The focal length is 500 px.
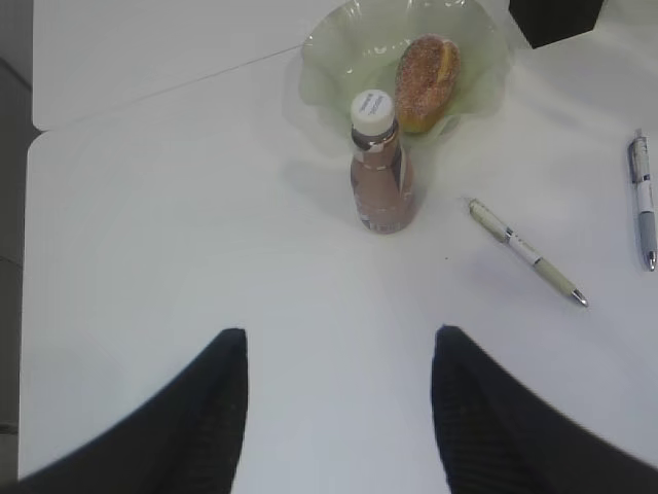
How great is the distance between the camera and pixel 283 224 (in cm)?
53.3

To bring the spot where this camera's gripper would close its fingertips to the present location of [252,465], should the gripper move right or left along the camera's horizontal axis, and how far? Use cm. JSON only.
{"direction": "left", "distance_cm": 6.8}

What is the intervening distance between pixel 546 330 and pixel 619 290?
0.240 ft

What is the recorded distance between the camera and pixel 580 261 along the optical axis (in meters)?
0.460

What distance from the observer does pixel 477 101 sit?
0.506 metres

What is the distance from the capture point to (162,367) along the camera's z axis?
48.8 cm

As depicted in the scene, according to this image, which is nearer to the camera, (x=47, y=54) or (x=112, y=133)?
(x=112, y=133)

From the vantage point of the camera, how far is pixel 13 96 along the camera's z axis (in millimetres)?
1073

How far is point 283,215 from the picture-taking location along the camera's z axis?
0.539 metres

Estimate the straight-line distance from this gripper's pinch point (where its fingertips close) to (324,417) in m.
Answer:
0.346

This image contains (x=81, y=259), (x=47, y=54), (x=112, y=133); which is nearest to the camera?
(x=81, y=259)

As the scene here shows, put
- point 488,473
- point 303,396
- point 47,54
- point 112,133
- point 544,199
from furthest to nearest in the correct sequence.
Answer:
1. point 47,54
2. point 112,133
3. point 544,199
4. point 303,396
5. point 488,473

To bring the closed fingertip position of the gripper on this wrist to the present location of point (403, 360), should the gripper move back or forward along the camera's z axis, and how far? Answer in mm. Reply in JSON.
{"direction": "forward", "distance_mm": 329}

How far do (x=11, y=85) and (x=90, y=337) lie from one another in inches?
31.75

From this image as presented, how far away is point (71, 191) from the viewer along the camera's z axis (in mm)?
608

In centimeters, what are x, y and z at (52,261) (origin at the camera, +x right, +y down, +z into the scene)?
(-30.7, 3.5, 56.8)

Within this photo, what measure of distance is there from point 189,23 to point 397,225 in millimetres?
438

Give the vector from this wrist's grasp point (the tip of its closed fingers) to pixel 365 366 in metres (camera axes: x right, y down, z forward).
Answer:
(0.030, 0.090, 0.332)

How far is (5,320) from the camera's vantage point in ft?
2.935

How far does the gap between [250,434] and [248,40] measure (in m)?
0.484

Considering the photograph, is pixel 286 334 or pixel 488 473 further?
pixel 286 334

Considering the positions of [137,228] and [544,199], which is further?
[137,228]

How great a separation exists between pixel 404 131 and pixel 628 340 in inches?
11.18

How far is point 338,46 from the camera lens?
58.5 cm

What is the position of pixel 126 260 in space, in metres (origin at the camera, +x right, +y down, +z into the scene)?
(-0.219, 0.033, 0.551)

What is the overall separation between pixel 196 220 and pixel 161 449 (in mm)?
502

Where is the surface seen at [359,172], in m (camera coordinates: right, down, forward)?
(0.025, -0.049, 0.427)
